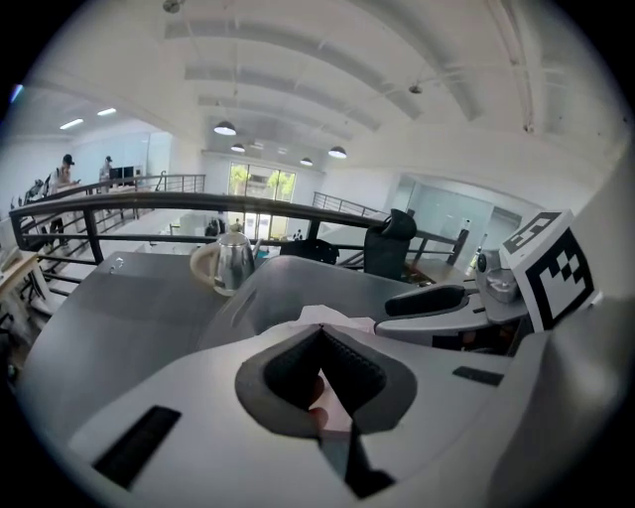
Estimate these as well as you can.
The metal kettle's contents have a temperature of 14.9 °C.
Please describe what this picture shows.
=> A wide-angle view from a gripper's camera shows the gripper's dark jaws in front of a grey surface, with a metal kettle, black railings and a bright, white-walled interior beyond.
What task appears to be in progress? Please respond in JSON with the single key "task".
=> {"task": "holding or grasping a pinkish item with the gripper"}
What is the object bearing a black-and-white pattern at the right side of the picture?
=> It is a white block-shaped object with printed fiducial markers.
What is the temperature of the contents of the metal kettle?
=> 14.9 °C
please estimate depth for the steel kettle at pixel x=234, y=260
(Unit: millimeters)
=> Roughly 424 millimetres
